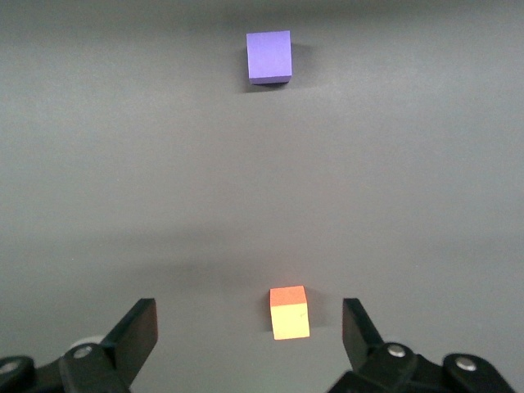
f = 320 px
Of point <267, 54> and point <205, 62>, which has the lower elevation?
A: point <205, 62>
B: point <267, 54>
A
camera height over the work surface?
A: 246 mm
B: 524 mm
B
